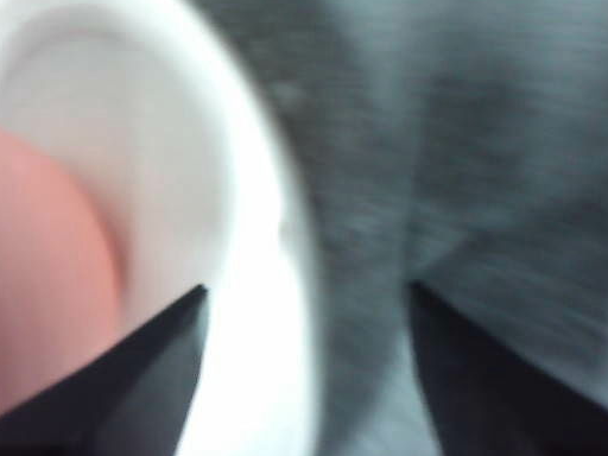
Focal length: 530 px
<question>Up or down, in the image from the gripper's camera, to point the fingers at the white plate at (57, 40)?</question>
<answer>Needs to go up.</answer>
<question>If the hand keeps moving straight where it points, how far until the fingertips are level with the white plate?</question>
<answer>The white plate: 6.4 centimeters.</answer>
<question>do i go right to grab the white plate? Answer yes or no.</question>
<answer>no</answer>
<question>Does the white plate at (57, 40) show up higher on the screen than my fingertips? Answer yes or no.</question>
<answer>Yes.</answer>
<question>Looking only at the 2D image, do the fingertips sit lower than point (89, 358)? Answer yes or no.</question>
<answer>No.</answer>
